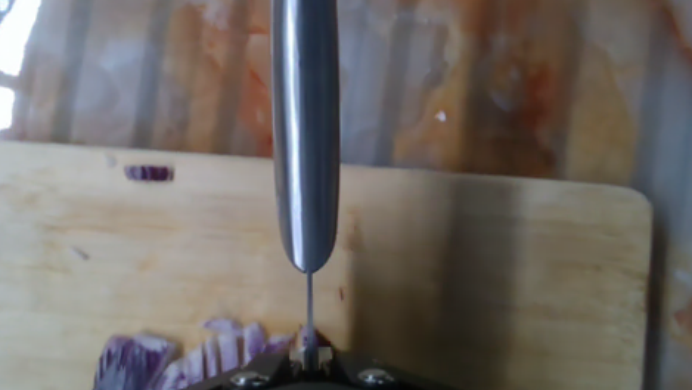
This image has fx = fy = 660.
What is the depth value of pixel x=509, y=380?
About 29.8 centimetres.
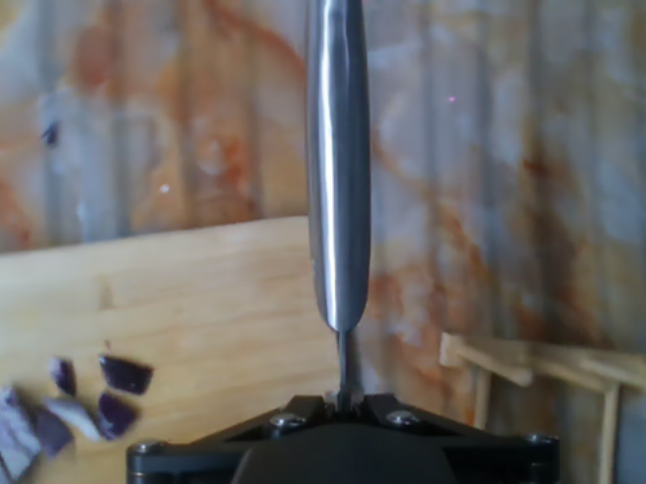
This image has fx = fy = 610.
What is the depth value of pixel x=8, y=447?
About 34.9 centimetres.
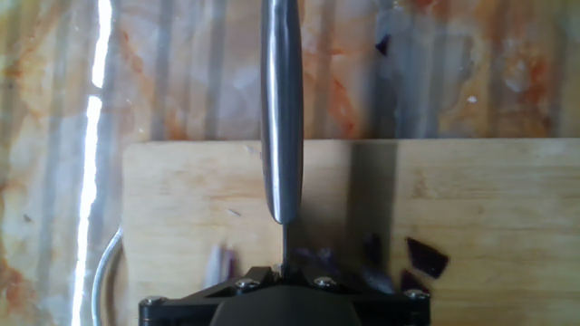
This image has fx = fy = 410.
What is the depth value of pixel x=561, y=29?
About 28.1 centimetres.
